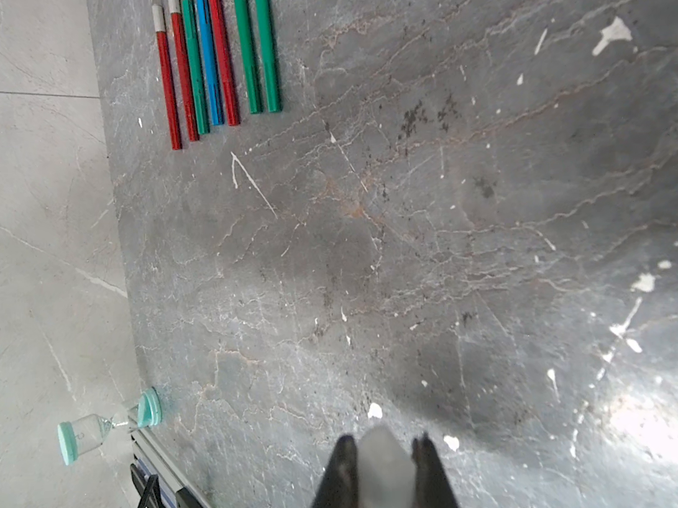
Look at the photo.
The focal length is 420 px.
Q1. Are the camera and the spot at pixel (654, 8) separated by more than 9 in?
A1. no

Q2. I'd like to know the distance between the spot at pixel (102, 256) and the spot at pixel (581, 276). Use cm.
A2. Best guess: 67.4 cm.

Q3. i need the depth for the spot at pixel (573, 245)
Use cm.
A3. The camera is 13.6 cm from the spot at pixel (573, 245).

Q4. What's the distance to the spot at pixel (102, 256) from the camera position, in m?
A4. Depth: 0.661 m.

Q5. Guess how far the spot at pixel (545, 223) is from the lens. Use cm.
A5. Maybe 14.2 cm.

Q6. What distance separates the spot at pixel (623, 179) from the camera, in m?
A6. 0.120 m or so.

